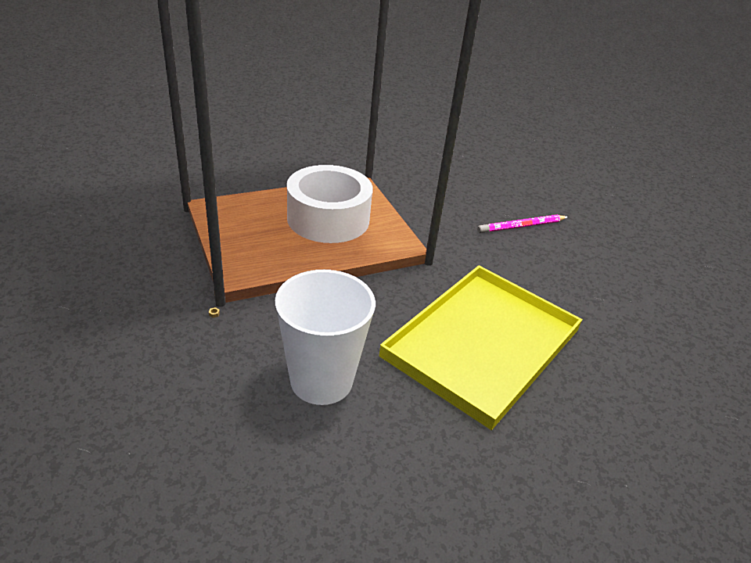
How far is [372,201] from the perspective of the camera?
0.814 m

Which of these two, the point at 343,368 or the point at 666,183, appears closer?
the point at 343,368

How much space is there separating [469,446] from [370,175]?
44.6cm

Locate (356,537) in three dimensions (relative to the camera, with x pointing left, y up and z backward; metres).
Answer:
(0.015, -0.194, -0.463)

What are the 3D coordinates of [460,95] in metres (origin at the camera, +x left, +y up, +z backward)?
(-0.084, 0.184, -0.604)

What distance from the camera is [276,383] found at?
22.57 inches

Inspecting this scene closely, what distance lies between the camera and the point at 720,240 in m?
0.842

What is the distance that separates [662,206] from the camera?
0.901 m

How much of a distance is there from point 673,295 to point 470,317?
26.6 cm

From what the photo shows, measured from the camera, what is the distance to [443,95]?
1159 mm

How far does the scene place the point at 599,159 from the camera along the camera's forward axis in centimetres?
100.7

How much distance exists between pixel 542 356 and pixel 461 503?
198 millimetres

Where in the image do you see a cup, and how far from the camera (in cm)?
(323, 310), 57.0 cm

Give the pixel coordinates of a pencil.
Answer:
[519,224]

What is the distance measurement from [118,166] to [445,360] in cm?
54.6

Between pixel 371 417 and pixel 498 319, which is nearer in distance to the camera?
pixel 371 417

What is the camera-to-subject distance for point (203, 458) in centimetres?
50.4

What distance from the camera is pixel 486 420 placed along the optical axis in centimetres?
55.1
